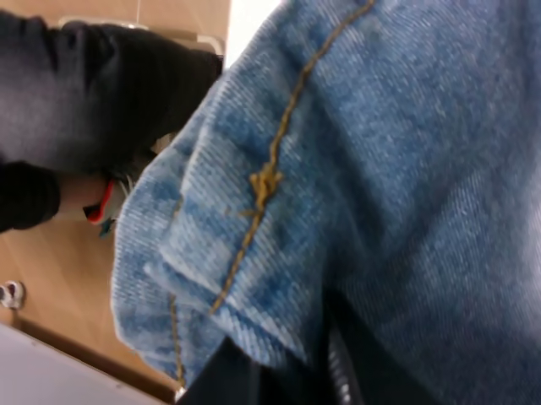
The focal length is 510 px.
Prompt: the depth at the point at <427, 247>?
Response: 13.1 cm

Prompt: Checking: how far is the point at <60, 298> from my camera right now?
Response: 137.2 cm

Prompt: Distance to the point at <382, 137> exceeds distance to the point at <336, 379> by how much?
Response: 3.2 cm

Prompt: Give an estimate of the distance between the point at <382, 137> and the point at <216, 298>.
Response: 5.8 cm

